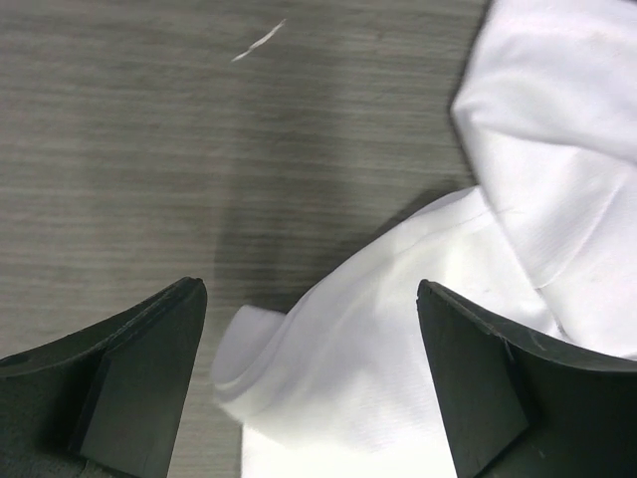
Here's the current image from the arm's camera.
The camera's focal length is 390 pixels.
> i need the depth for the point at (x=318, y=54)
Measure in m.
~0.150 meters
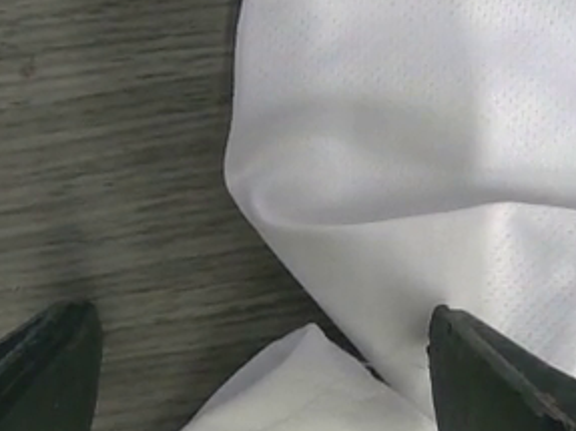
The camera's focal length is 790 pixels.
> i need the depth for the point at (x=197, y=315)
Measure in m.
~0.155 meters
